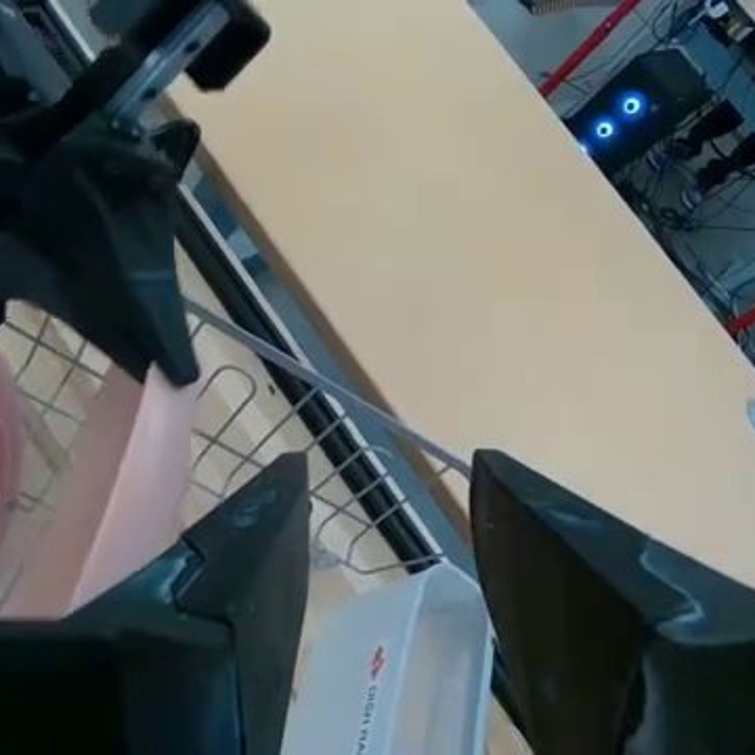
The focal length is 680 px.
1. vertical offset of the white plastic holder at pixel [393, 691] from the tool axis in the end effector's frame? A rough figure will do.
21 cm down
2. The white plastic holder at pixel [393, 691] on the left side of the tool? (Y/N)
N
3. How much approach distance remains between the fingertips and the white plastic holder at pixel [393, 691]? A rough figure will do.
16 cm
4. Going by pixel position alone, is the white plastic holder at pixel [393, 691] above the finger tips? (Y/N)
N
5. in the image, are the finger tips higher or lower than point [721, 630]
higher
